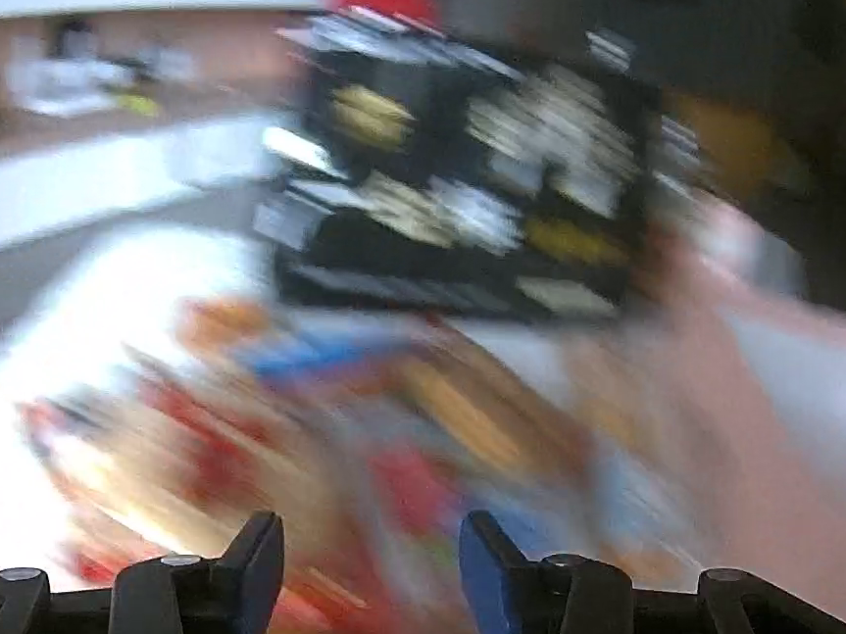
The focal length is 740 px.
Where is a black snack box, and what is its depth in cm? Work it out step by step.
Pixel: (448, 179)
Endpoints: (444, 314), (470, 43)
Span in pixels = sqrt((470 - 444)**2 + (314 - 43)**2) = 272 px
Real span ~ 15.4 cm
Depth = focal length * real span / span in pixels = 740 * 15.4 / 272 = 41.9 cm
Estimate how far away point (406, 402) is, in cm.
30.9
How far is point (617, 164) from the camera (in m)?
0.420
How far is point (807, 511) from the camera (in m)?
0.268
